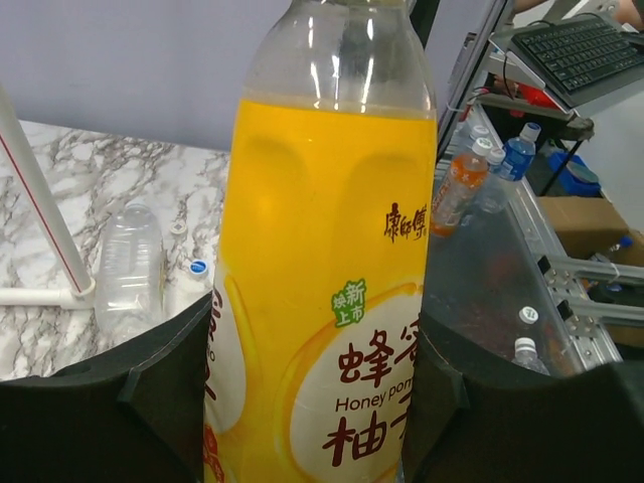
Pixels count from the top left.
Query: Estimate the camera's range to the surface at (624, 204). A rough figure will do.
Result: Approximately 2433 mm
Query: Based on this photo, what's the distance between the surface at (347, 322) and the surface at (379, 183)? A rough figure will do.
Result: Approximately 30 mm
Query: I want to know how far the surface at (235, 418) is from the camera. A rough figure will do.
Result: Approximately 94 mm
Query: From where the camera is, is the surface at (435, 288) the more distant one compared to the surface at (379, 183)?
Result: Yes
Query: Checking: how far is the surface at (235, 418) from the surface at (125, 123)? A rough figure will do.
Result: Approximately 951 mm
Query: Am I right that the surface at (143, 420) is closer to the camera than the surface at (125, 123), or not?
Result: Yes
